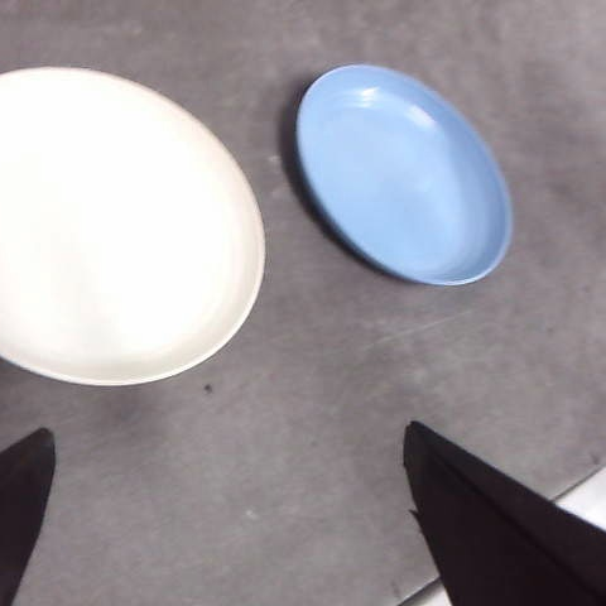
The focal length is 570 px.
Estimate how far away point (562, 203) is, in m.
0.559
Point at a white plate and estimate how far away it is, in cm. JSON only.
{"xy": [81, 226], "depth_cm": 34.2}
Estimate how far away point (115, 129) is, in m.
0.373
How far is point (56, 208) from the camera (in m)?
0.339
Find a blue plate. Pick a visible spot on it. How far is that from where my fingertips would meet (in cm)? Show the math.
Where the fingertips would meet: at (236, 441), depth: about 12.3 cm
Blue plate: at (404, 174), depth: about 47.7 cm
Ahead = object depth - fingertip depth = 47.7 - 12.3 = 35.4 cm
Right of the fingertips: about 14.2 cm
Down from the fingertips: about -13.7 cm
Distance = sqrt(ahead^2 + right^2 + down^2) = sqrt(35.4^2 + 14.2^2 + (-13.7)^2) = 40.5 cm
